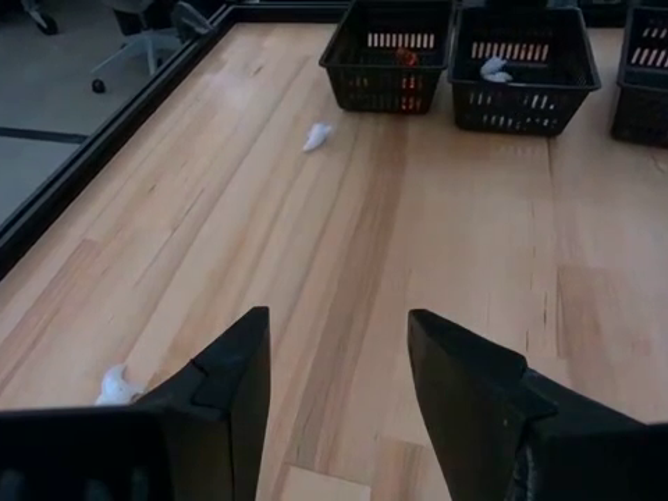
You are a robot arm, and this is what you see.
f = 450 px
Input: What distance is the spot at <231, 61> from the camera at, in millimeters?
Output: Approx. 537 millimeters.
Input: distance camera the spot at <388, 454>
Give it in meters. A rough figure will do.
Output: Approx. 0.23 meters.
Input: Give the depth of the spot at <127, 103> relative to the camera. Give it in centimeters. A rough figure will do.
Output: Approx. 45 centimeters.
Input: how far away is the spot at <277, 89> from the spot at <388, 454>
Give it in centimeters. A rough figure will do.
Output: Approx. 39 centimeters.
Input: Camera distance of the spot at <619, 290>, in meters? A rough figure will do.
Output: Approx. 0.28 meters.
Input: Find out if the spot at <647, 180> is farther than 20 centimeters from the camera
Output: Yes.
